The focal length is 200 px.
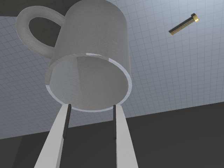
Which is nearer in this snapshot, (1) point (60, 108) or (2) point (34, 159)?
(1) point (60, 108)

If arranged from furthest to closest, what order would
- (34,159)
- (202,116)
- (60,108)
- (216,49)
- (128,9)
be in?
(34,159) → (202,116) → (60,108) → (216,49) → (128,9)

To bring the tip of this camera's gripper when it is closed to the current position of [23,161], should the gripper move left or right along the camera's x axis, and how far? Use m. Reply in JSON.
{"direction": "left", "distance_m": 0.312}

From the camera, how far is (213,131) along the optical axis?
0.61 metres

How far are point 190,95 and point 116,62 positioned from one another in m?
0.21

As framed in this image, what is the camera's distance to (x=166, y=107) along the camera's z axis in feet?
1.12

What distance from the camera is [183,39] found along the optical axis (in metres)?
0.24

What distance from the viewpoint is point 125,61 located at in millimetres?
164

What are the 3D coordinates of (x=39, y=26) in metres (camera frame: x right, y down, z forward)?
(-0.083, -0.065, 0.232)

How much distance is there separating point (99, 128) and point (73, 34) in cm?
61.6

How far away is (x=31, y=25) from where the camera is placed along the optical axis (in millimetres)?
231

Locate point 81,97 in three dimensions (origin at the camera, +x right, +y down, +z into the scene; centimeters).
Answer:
(-3.0, 1.4, 20.6)

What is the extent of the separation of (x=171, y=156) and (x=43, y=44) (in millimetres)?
555

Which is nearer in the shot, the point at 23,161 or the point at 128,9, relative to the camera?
the point at 128,9

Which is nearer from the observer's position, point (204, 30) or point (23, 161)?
point (204, 30)

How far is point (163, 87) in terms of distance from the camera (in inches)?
12.01

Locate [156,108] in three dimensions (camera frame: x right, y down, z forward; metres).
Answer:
(0.075, 0.040, 0.342)

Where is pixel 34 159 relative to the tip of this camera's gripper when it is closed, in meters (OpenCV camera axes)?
(-0.271, 0.259, 0.595)

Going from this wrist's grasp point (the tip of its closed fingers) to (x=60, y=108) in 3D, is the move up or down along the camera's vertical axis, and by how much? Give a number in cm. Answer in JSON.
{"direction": "down", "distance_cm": 2.5}

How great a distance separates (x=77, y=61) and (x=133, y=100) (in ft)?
0.43

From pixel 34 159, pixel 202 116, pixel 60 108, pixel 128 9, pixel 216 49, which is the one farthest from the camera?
pixel 34 159

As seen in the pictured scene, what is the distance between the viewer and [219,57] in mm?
262

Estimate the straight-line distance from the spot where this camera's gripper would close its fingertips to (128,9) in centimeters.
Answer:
11.9

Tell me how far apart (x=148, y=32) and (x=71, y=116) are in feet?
0.68

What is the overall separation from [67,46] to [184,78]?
0.19m

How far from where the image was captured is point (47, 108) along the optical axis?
0.35 meters

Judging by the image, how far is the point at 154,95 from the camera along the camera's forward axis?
318 millimetres
